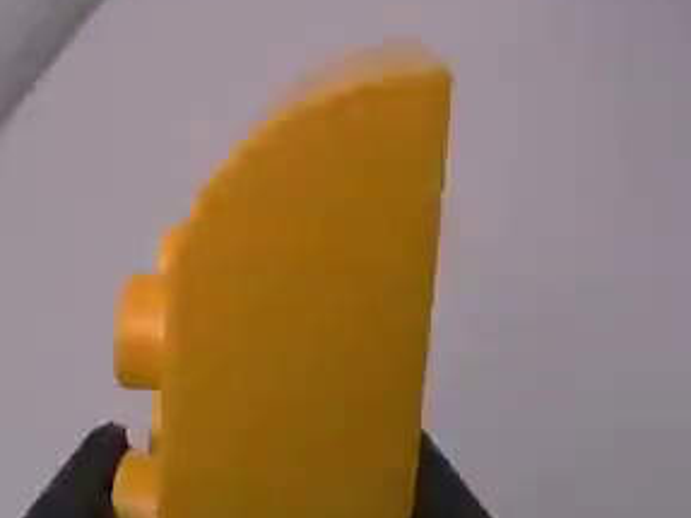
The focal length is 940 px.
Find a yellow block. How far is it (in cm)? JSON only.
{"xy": [273, 331], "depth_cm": 7.0}
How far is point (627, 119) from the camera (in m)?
0.29
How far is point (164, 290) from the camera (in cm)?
7.2
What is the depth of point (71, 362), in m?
0.38
